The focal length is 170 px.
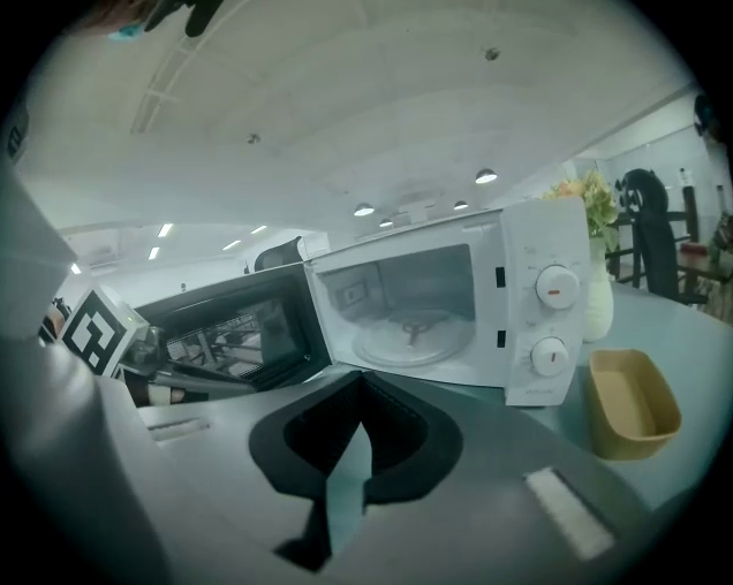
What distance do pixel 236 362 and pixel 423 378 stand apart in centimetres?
31.9

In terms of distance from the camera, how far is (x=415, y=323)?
1.363 feet

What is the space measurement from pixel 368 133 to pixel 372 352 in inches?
148.72

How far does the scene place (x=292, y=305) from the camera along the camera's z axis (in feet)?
1.06

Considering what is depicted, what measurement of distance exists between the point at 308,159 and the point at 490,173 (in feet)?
12.37

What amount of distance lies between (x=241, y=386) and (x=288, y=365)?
190 millimetres

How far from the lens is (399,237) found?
221 mm

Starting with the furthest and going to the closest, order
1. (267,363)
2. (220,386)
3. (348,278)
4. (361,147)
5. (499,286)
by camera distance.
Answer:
1. (361,147)
2. (348,278)
3. (267,363)
4. (499,286)
5. (220,386)

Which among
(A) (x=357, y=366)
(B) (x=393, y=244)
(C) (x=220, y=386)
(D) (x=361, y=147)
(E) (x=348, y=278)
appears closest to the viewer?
(C) (x=220, y=386)

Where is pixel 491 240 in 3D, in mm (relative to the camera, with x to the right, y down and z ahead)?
(136, -56, 162)

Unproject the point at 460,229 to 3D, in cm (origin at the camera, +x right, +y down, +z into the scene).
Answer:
(10.7, -7.1, 17.8)

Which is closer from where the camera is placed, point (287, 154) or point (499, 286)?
point (499, 286)

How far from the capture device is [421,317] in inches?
17.32

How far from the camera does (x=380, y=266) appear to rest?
0.54 meters

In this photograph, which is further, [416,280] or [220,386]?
[416,280]

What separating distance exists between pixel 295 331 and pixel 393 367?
202mm

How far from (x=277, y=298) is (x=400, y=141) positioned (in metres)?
4.04

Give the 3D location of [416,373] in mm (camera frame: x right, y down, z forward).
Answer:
(83, 135, 271)

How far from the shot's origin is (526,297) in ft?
0.44

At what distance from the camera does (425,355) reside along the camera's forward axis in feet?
0.92

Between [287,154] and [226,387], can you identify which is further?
[287,154]

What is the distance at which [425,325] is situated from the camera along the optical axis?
1.271 feet

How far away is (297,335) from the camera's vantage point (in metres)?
0.34
